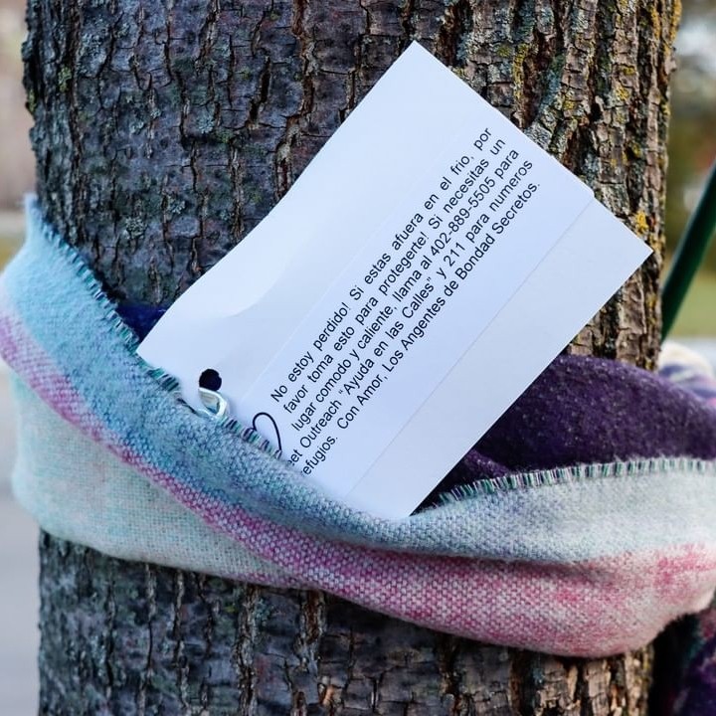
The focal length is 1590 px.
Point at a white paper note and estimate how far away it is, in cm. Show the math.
Pixel: (398, 290)
Endpoints: (243, 422), (553, 159)
Size in pixels = √((553 − 243)² + (422 − 159)²) = 407 px
True size ≈ 12.3 cm
Depth = focal length × true size ÷ size in pixels = 1590 × 12.3 ÷ 407 = 48.1 cm
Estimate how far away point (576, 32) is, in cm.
50.9
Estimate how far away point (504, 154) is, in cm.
47.9
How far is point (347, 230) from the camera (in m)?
0.48
